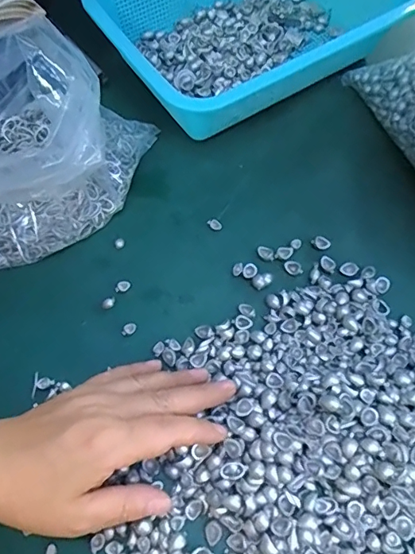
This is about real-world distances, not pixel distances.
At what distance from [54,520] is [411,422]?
0.220 metres

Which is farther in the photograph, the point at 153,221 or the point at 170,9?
the point at 170,9

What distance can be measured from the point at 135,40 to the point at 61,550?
0.426 m

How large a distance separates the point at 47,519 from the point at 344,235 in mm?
285

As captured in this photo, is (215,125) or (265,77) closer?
(265,77)

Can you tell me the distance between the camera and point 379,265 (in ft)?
1.262

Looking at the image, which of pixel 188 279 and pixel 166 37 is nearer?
pixel 188 279

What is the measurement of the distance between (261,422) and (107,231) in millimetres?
187

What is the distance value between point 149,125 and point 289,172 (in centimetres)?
13.2

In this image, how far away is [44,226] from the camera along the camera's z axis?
0.378 m

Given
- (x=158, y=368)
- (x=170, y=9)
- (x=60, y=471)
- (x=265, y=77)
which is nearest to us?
(x=60, y=471)

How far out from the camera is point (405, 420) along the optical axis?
0.321 m

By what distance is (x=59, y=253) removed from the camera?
38.5 centimetres

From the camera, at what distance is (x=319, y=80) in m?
0.466

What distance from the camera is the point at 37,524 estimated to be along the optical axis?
0.876 ft

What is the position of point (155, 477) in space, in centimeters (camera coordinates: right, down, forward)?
(-3.3, 12.6, 31.6)

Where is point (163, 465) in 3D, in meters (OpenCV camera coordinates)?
(-0.028, 0.119, 0.317)

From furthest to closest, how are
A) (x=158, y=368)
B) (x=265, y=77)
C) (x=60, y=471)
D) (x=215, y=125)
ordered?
(x=215, y=125) → (x=265, y=77) → (x=158, y=368) → (x=60, y=471)

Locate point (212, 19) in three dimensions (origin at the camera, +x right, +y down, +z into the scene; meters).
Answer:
(0.005, -0.257, 0.482)

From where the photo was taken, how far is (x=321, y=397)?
0.327 m

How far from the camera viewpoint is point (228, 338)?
355 mm

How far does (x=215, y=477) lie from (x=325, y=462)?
7.0 centimetres

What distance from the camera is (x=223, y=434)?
31.3 centimetres
